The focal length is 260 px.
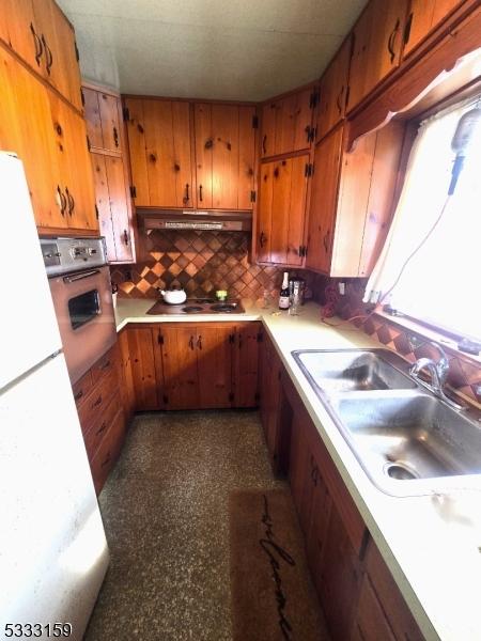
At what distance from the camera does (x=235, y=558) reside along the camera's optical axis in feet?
4.13

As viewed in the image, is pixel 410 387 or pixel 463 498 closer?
pixel 463 498

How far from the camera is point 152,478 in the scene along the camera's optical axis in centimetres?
168

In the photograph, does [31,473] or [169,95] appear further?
[169,95]

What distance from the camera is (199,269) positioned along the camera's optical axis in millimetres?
2500

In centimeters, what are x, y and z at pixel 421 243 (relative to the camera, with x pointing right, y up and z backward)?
(88, 38, -128)

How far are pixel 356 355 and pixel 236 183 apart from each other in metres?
1.61

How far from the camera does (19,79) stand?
1.00 meters

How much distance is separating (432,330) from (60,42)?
2.18m

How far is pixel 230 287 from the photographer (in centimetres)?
256

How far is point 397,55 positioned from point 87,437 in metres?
2.09

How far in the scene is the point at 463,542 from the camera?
1.68ft

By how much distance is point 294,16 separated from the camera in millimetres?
1212

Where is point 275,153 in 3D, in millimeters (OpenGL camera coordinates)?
(259, 1245, -1963)

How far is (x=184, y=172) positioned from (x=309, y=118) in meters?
0.97

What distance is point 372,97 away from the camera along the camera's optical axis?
115 cm

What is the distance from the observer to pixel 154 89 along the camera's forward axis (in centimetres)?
184

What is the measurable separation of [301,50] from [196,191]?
106cm

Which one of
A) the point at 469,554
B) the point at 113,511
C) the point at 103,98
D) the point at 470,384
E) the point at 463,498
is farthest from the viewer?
the point at 103,98

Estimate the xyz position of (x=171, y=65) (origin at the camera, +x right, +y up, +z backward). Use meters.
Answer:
(-0.41, 1.53, -1.58)

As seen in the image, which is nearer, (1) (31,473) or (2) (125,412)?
(1) (31,473)

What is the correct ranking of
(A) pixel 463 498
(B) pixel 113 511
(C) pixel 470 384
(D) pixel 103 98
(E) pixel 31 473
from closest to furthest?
(A) pixel 463 498, (E) pixel 31 473, (C) pixel 470 384, (B) pixel 113 511, (D) pixel 103 98

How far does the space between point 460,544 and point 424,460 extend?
0.49 metres
